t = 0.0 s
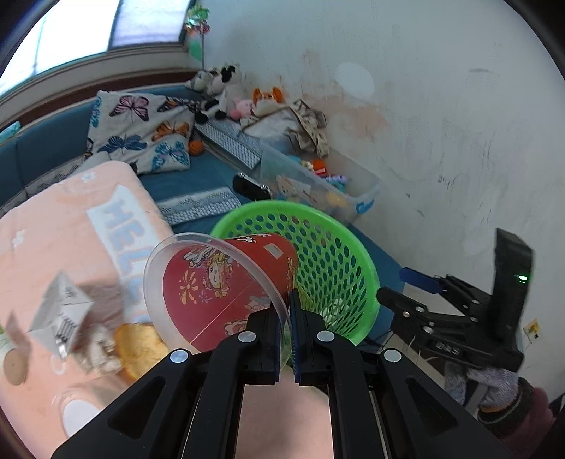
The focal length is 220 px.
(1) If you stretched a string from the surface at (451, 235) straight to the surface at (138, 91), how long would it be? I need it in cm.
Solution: 168.9
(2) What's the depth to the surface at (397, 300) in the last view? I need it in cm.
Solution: 17.2
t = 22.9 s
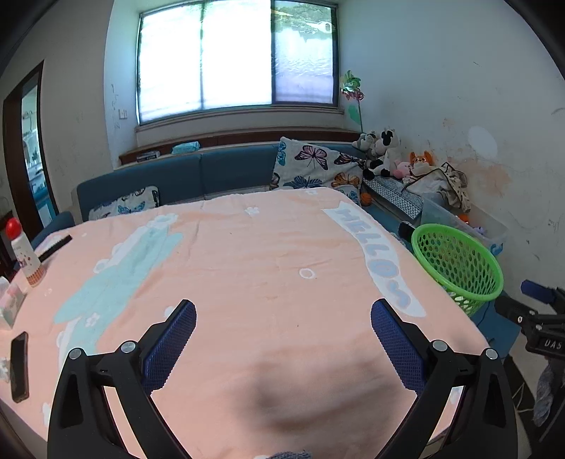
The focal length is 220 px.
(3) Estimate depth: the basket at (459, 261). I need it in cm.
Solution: 45.8
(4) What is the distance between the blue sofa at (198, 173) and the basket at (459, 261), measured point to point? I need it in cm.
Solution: 138.5
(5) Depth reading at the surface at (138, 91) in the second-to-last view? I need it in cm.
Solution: 79.6
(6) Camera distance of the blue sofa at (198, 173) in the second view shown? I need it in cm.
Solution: 125.6
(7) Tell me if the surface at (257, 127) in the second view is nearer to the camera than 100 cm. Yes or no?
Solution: No.
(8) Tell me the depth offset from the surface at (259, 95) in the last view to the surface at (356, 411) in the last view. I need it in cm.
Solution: -159.2
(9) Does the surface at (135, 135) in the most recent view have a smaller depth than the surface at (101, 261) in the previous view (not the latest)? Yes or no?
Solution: No.
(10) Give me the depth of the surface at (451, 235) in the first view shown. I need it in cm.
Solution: 66.7
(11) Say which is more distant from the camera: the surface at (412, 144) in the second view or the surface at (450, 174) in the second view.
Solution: surface at (412, 144) in the second view
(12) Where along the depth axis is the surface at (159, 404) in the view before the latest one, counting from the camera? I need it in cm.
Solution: 4.1
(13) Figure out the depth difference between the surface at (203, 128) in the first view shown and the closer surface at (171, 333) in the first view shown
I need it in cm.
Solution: 89.9
